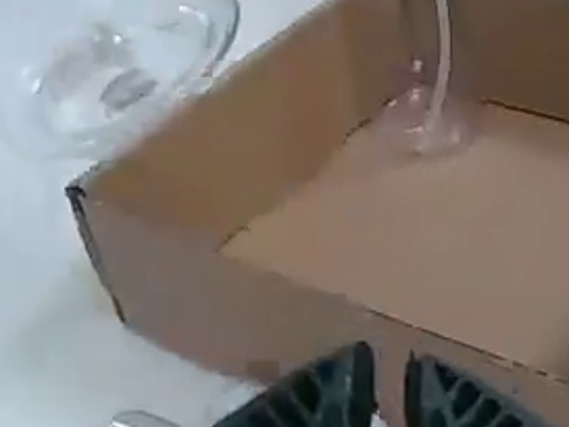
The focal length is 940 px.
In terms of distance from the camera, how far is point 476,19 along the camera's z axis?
0.343 meters

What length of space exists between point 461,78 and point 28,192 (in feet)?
0.553

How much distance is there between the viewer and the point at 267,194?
1.079 ft

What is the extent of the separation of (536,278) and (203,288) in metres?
0.104

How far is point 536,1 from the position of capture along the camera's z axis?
1.064 ft

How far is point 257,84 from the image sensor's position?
0.311 meters

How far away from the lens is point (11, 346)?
0.985 ft

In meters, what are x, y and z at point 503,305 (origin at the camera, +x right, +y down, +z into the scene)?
(0.065, 0.027, 0.274)

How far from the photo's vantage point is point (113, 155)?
0.881 feet

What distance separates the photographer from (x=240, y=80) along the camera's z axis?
0.304m

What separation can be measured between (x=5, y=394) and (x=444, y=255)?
0.447 ft

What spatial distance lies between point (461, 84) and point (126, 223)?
0.163 m

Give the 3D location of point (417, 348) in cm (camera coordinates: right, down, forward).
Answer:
(2.9, 3.0, 20.2)

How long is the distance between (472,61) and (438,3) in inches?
1.88

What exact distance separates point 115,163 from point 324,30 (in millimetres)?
99

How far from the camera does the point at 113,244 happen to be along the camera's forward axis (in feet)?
0.864

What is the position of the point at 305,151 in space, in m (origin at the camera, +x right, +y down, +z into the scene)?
(0.008, -0.022, 0.340)

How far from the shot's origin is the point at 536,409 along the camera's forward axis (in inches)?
7.35
